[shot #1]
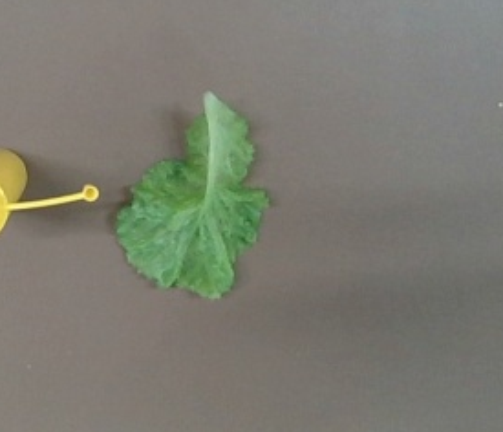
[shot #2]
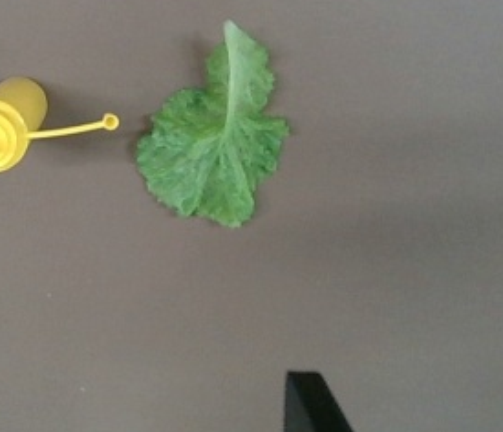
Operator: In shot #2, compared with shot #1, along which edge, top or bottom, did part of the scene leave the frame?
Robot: top
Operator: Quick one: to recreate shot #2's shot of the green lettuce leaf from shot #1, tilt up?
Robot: no
